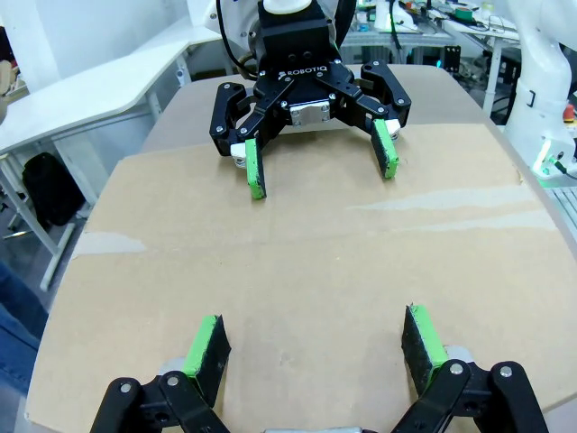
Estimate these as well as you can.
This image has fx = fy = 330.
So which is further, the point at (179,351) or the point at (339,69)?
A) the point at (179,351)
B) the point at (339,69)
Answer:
B)
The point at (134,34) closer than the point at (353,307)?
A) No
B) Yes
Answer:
A)
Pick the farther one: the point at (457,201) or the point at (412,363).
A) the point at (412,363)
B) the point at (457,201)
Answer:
B)
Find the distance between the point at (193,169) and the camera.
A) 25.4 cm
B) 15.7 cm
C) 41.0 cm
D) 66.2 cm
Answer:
A)
